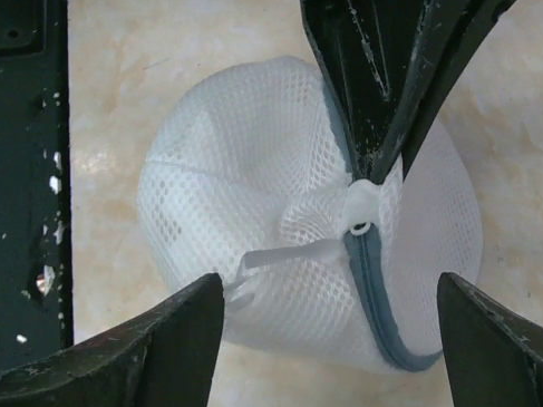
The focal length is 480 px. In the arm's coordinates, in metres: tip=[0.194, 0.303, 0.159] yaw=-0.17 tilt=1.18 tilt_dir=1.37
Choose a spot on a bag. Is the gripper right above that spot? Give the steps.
Bag: at (328, 246)
Where the gripper would land: (323, 302)
Gap right in the image ~ 0.000 m
Gap up in the image ~ 0.021 m
Image right, in the arm's axes = (cos(yaw), sin(yaw)) = (cos(-0.17), sin(-0.17)) = (0.986, -0.169)
Image up, in the arm's axes = (-sin(yaw), cos(yaw)) = (0.169, 0.986)
Move = gap right * image right + gap up * image up = 0.000 * (0.986, -0.169) + 0.021 * (0.169, 0.986) = (0.004, 0.021) m
Goal = tip + move = (0.194, 0.303) + (0.004, 0.021) = (0.198, 0.324) m
Length of the move = sqrt(0.004**2 + 0.021**2) = 0.021 m
Lined up (within 0.02 m)? 0.021 >= 0.02, so no
